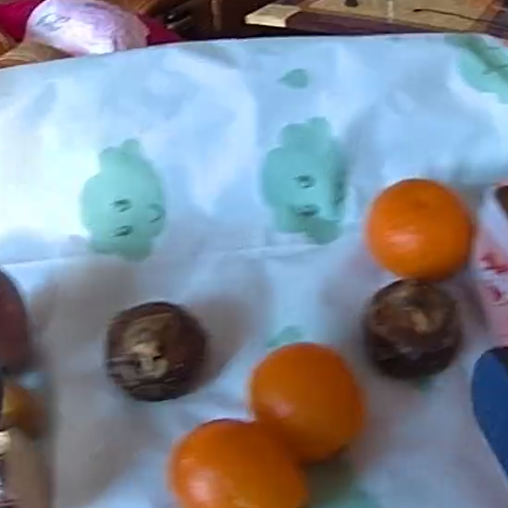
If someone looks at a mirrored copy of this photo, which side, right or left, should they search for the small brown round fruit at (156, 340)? right
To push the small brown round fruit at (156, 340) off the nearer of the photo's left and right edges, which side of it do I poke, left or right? right
